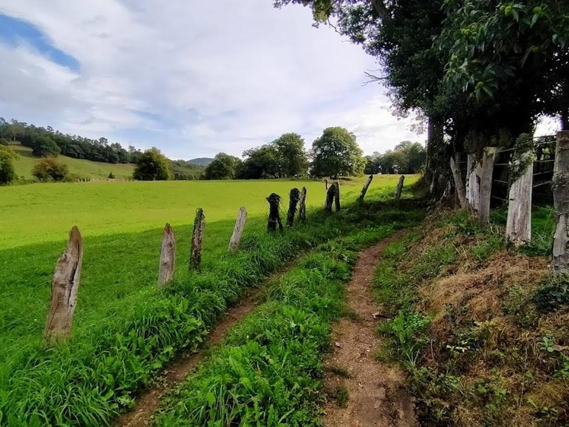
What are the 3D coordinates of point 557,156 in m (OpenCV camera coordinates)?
(3.50, -0.73, 3.94)

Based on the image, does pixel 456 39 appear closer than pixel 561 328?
No

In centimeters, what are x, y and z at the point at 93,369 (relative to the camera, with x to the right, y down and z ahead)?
(-244, 200, 406)

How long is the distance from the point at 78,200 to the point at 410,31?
3282cm

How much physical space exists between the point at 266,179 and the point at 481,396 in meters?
64.1

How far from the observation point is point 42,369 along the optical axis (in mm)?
3872

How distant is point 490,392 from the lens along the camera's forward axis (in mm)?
3093

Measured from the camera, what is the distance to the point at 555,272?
12.5 feet

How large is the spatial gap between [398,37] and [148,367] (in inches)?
529

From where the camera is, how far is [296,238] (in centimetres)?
1033

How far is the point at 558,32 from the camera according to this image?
5.19 meters

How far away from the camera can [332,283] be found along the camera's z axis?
691cm

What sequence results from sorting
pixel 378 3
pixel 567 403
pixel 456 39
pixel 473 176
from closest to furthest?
1. pixel 567 403
2. pixel 456 39
3. pixel 473 176
4. pixel 378 3

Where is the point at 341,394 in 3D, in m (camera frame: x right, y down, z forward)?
(0.68, 2.17, 3.73)

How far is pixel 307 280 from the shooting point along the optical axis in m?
6.61

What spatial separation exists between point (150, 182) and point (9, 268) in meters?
39.3

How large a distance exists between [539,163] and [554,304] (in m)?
14.0

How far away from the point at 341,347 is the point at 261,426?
1904 millimetres

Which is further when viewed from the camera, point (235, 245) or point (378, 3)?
point (378, 3)

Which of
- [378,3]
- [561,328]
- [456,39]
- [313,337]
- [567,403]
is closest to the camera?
[567,403]

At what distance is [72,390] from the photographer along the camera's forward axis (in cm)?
371

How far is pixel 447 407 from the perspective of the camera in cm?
322

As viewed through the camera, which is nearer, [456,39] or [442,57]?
[456,39]
